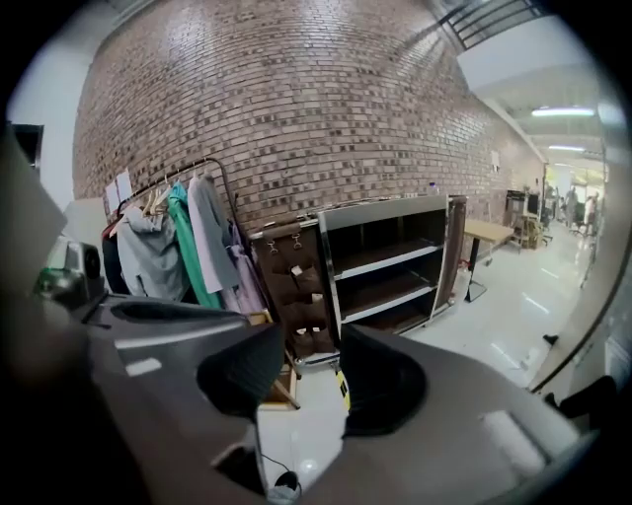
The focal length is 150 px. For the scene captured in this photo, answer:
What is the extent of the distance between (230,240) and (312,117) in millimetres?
1037

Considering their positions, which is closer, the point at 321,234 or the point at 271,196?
the point at 321,234

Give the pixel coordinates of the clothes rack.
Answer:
(219,166)

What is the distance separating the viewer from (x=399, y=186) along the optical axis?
115.3cm

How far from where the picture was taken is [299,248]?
2.131ft

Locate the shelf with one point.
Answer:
[390, 265]

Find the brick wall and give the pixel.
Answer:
[295,100]

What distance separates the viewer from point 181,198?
1.919 feet

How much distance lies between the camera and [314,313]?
0.76 metres

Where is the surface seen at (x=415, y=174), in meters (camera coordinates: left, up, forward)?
(-0.905, 0.710, 1.138)

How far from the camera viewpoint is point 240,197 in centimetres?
98.7

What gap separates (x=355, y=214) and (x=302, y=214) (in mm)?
556

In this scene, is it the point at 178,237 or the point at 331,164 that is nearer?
the point at 178,237

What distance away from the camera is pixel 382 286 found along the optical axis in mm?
1015

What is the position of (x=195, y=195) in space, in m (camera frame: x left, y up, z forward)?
(0.573, 0.261, 0.565)

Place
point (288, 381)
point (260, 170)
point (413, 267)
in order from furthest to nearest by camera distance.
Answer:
point (413, 267), point (260, 170), point (288, 381)

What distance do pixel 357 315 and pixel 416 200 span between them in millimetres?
702

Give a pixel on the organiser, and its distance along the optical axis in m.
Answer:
(295, 287), 0.676 m

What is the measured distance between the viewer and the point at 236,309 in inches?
34.17

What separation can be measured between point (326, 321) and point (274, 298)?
1.040ft

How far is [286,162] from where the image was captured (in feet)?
3.16
